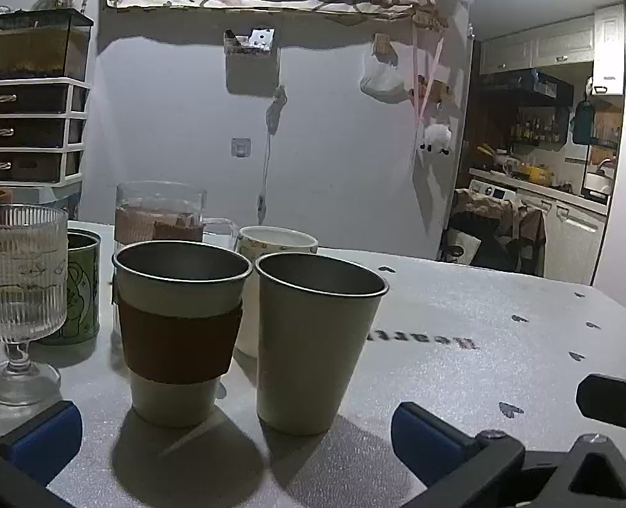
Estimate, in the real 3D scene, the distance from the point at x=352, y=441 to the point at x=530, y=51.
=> About 326.3 centimeters
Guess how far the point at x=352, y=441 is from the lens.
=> About 29.9 centimeters
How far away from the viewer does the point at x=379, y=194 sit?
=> About 144.7 centimeters
